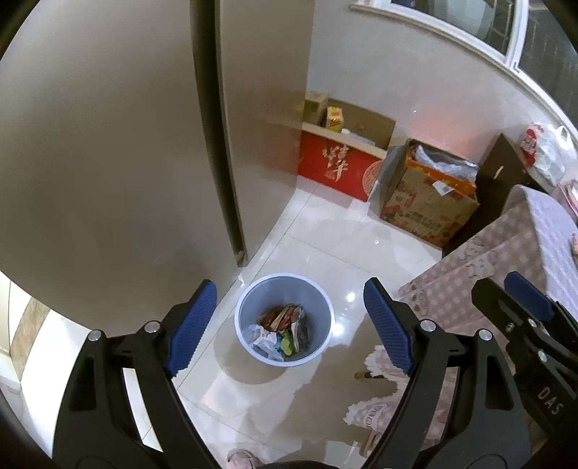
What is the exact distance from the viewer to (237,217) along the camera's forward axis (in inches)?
27.47

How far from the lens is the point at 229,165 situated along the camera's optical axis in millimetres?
503

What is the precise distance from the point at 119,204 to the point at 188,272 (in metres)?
0.298

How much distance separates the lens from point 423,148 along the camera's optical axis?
833 mm

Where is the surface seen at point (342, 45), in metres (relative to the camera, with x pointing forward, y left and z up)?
(0.798, -0.246, 0.852)

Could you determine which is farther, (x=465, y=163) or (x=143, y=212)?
(x=465, y=163)

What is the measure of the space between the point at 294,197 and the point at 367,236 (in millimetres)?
408

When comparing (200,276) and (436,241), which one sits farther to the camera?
(436,241)

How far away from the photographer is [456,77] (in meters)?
0.627

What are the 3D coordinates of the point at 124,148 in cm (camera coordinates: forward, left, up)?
(23.3, 23.1, 10.4)

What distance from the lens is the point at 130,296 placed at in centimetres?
34.2

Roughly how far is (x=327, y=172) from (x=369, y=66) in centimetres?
59.9

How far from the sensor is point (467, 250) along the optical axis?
0.360 m

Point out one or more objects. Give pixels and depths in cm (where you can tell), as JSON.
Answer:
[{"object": "pale blue round bin", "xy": [243, 307]}, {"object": "fridge", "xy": [108, 144], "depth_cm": 20.7}]

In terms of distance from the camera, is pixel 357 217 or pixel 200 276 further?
pixel 357 217

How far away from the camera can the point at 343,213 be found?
3.583 ft

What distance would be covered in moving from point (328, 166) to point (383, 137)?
33.8cm

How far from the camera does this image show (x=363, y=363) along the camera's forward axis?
65.0cm
